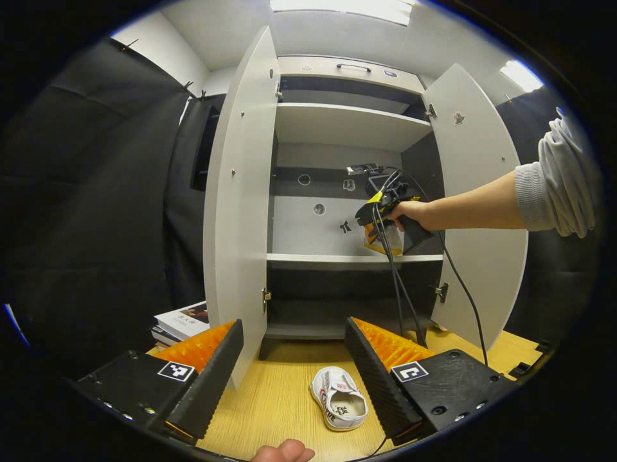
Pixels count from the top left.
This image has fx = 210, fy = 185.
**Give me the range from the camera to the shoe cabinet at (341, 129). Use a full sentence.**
In this image, the depth of the shoe cabinet at (341, 129) is roughly 0.573 m.

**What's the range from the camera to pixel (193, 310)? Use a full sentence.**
Pixel (193, 310) is at a depth of 0.565 m.

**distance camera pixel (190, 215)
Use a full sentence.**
In this image, the depth of pixel (190, 215) is roughly 0.860 m.

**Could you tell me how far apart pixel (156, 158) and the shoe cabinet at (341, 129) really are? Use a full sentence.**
The distance from pixel (156, 158) to the shoe cabinet at (341, 129) is 0.865 m.

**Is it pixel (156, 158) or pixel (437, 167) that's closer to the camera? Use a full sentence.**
Between pixel (156, 158) and pixel (437, 167), the one closer to the camera is pixel (437, 167).

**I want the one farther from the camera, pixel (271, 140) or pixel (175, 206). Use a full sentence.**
From the camera's viewpoint, the farther of pixel (271, 140) and pixel (175, 206) is pixel (175, 206).

